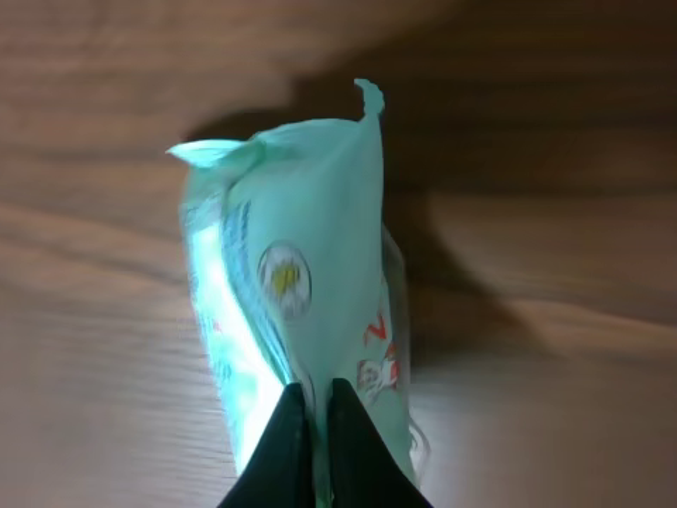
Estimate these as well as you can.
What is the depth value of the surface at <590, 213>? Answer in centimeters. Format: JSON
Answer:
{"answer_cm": 12.7}
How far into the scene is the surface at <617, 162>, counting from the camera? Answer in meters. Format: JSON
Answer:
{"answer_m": 0.123}
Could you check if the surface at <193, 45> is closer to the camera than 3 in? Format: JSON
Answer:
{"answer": false}
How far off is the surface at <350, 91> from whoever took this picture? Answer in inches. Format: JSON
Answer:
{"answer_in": 5.0}
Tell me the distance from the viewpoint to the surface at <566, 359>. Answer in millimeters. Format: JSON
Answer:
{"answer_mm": 140}
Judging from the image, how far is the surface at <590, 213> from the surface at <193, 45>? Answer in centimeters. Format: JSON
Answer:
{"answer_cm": 11.9}
